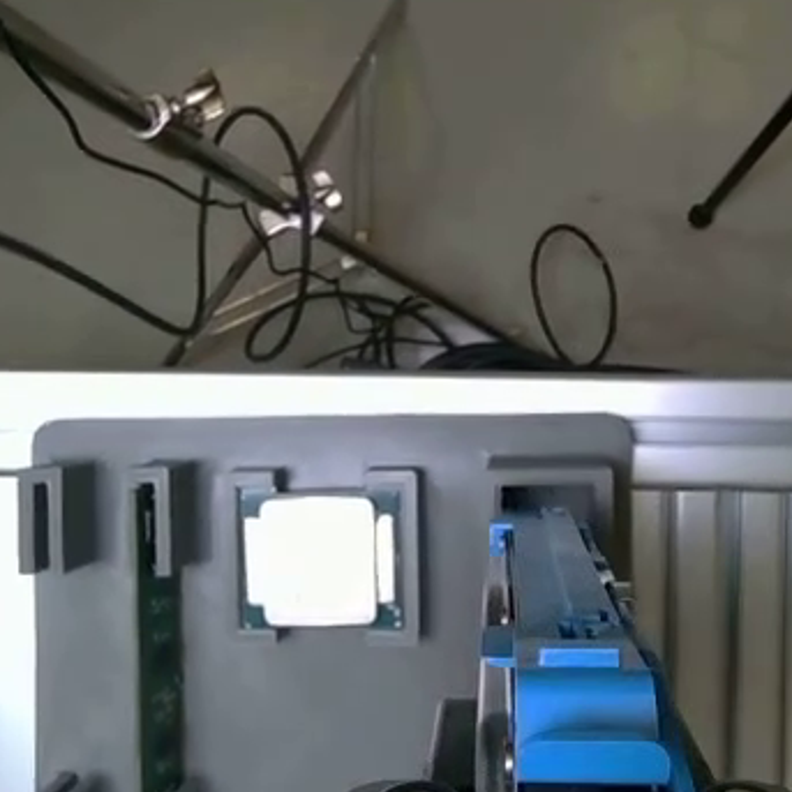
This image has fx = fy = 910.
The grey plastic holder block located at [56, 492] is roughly 2.3 cm across.
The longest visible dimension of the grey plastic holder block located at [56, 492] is 3.4 cm.
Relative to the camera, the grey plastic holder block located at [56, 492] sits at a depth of 29.2 cm.
